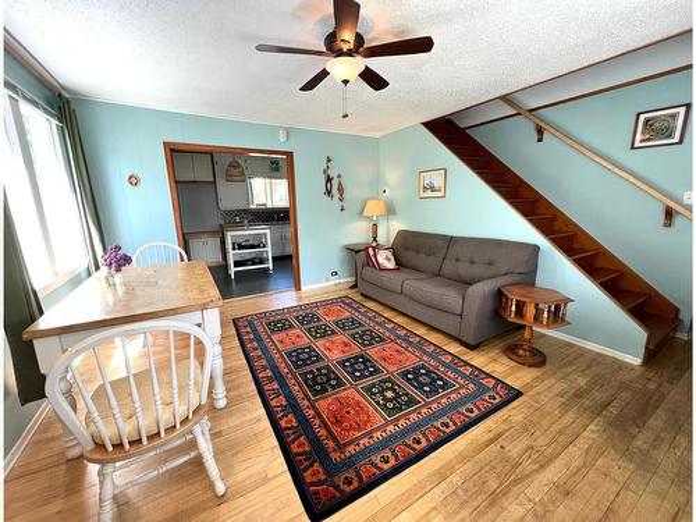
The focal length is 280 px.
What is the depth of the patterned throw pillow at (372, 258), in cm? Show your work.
Opposite edges: (371, 244), (374, 268)
Actual span ≈ 30.9 cm
Span in the image = √((374 - 371)² + (268 - 244)²) = 24 px
Distance from the camera = focal length × actual span / span in the image = 280 × 30.9 / 24 = 360.5 cm
